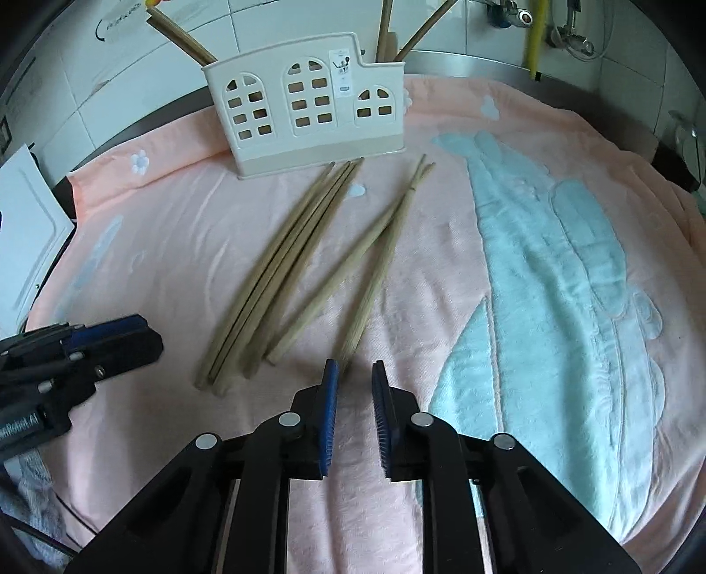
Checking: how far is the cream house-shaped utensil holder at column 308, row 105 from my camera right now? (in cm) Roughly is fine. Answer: I'd estimate 21 centimeters.
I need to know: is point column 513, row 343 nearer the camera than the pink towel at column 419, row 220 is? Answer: Yep
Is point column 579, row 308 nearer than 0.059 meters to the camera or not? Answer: Nope
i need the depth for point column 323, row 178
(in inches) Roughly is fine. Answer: Close to 10 inches.
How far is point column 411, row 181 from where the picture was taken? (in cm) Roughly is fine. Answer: Close to 23 centimeters.
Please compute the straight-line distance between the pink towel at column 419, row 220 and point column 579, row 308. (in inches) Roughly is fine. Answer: approx 5 inches
